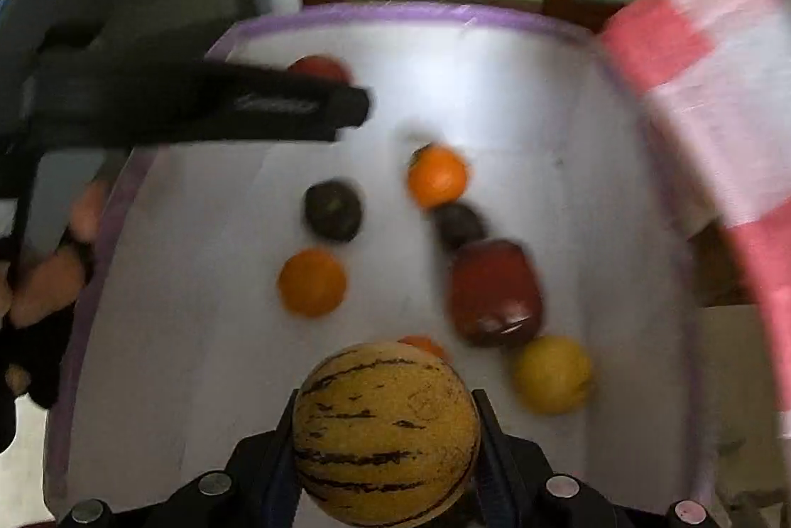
Query: Stretching a string straight from the camera to each, which of the striped melon or the oranges needs more string?
Result: the oranges
Query: Were the photo printed and hung upside down on a wall, which of the apple or the striped melon would be seen nearer the floor?
Result: the apple
Query: If the apple and the oranges traded places, would the apple end up to the right or left of the oranges?
Result: left
Query: If this photo were rotated 90 degrees clockwise, would the oranges end up below or above the apple?
Result: above
Query: If the two objects were actually the same size, which would look smaller in the image, the oranges or the striped melon?
Result: the oranges
